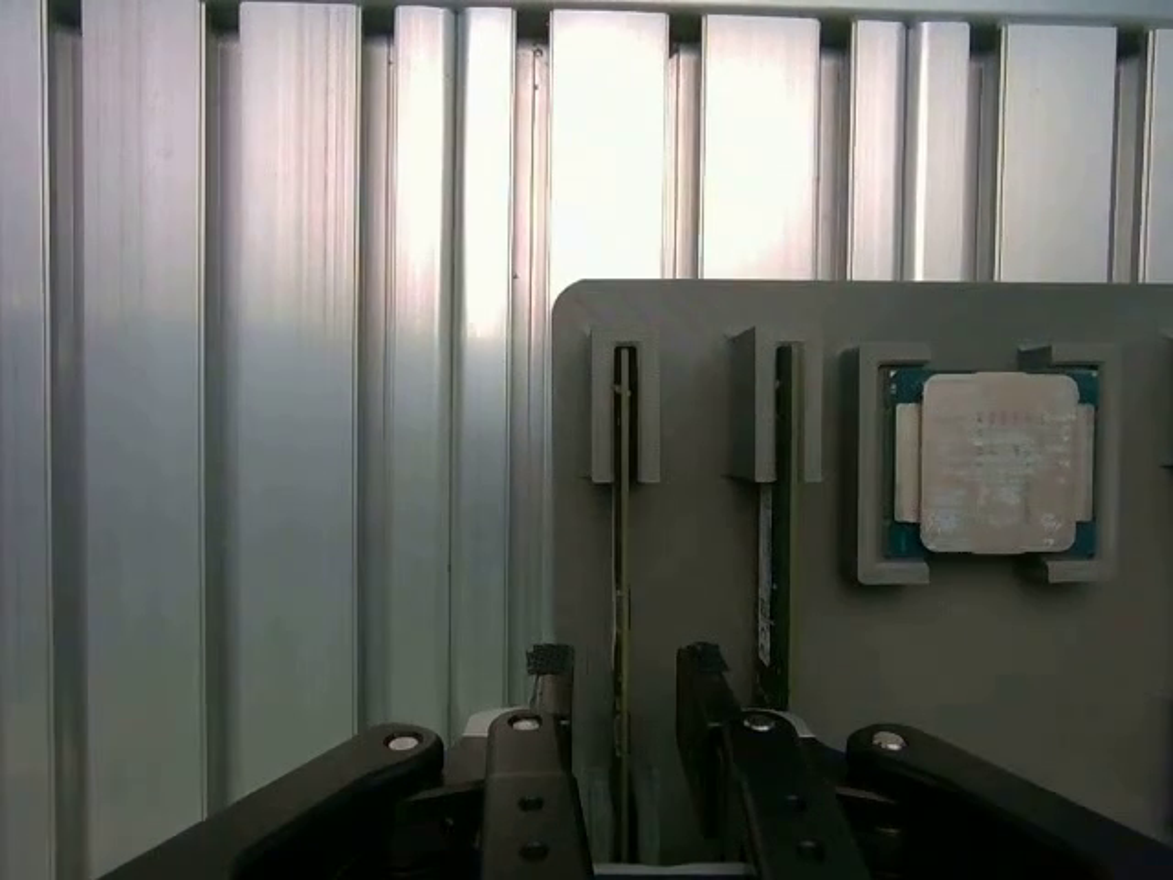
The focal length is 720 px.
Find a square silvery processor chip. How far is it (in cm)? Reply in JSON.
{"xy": [999, 464], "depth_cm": 17.1}
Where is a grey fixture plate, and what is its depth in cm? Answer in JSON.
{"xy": [697, 607], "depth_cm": 18.2}
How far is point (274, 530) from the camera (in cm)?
18.8
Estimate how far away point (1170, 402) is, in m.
0.185
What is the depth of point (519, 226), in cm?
18.9
